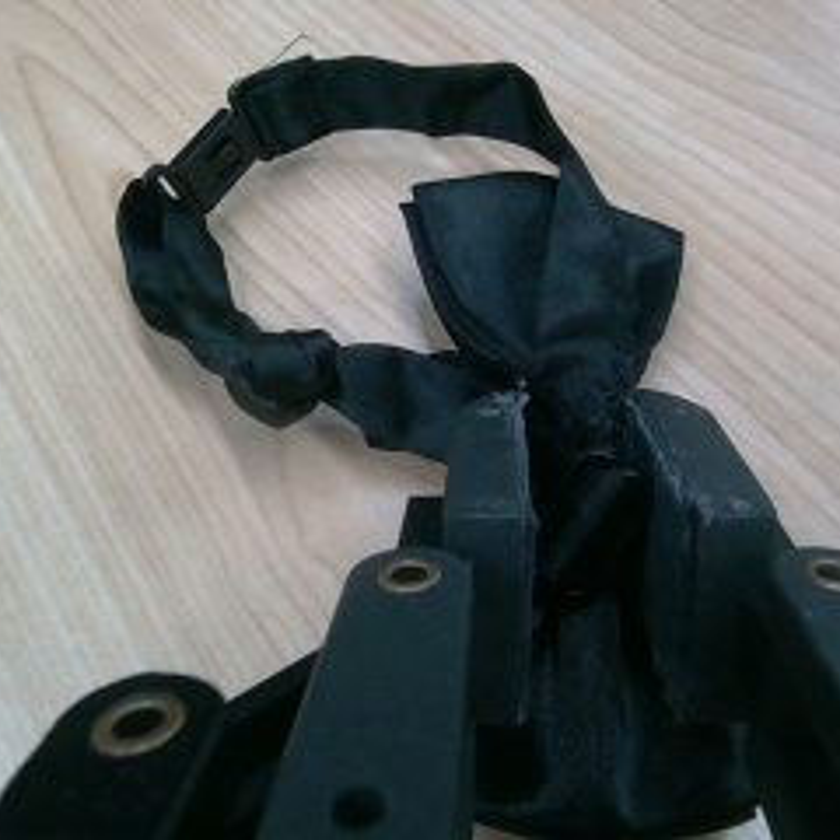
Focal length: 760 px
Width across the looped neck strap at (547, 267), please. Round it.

9 centimeters

